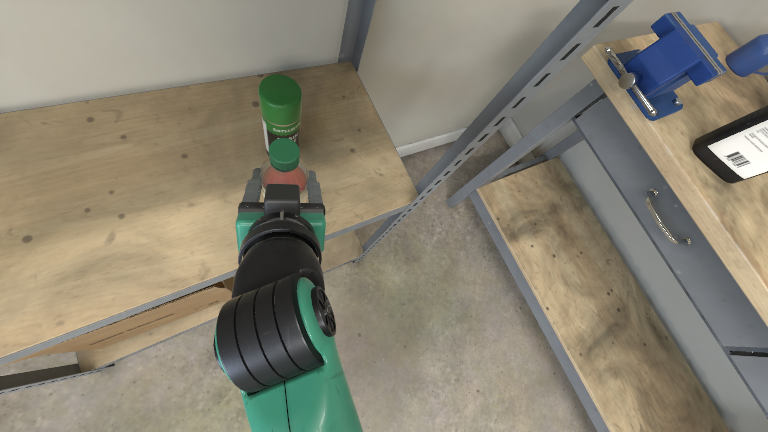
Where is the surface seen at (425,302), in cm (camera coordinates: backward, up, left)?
(-130.1, -36.6, -17.6)

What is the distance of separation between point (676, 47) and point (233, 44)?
815mm

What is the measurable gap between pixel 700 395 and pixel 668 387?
0.166 m

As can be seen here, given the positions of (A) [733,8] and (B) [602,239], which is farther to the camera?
(B) [602,239]

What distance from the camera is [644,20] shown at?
1.073m

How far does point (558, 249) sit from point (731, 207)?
2.191ft

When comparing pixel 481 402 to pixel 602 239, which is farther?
pixel 602 239

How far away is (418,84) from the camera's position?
100.4 cm

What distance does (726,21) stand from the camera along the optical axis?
2.999 feet

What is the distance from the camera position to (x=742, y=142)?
589 mm

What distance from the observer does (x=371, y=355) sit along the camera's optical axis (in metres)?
1.172

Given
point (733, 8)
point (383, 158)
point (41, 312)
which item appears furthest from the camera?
point (733, 8)

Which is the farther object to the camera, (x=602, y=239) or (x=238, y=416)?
(x=602, y=239)

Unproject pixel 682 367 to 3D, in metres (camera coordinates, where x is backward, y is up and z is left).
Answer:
(-1.254, -0.619, -1.219)

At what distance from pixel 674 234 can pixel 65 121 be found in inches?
50.04

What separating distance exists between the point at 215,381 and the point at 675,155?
1.391m

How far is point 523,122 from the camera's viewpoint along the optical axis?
1.624 metres

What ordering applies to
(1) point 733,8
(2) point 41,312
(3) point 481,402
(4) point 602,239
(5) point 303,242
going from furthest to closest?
(4) point 602,239
(3) point 481,402
(1) point 733,8
(2) point 41,312
(5) point 303,242

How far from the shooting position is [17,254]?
0.457 meters

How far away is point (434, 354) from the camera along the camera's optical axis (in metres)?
1.239

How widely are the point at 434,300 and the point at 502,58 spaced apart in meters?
0.969

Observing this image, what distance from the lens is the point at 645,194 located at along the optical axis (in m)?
0.749

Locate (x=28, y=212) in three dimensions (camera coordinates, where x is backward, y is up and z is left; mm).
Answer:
(-478, 5, 553)
